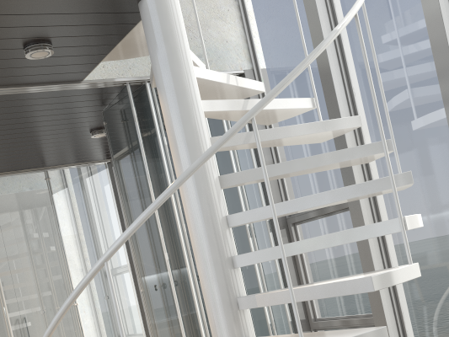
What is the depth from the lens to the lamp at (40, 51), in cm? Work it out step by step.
Edge pixels: (24, 53), (53, 49)
Real size across the line of sight ~ 15.1 cm
Size in the image = sqrt((53 - 24)**2 + (53 - 49)**2) = 29 px
Focal length ~ 750 px
Depth = focal length * real size / size in the image = 750 * 15.1 / 29 = 390.5 cm
